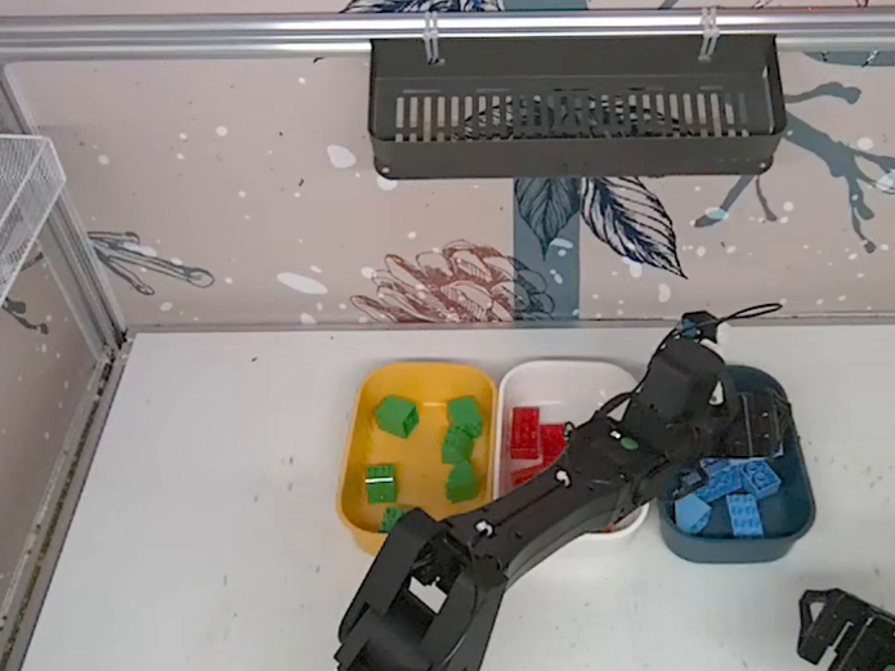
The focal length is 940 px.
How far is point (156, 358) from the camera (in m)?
1.22
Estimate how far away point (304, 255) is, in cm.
119.6
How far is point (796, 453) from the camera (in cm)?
103.2
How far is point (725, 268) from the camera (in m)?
1.22
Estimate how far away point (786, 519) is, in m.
1.03
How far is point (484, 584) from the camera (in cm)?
63.7
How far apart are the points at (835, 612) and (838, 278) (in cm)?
60.5
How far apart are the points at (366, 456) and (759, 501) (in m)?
0.45
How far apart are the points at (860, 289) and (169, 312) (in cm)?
92.3
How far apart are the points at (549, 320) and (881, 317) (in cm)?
45.2
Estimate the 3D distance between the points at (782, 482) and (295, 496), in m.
0.55
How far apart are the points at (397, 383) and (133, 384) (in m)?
0.35
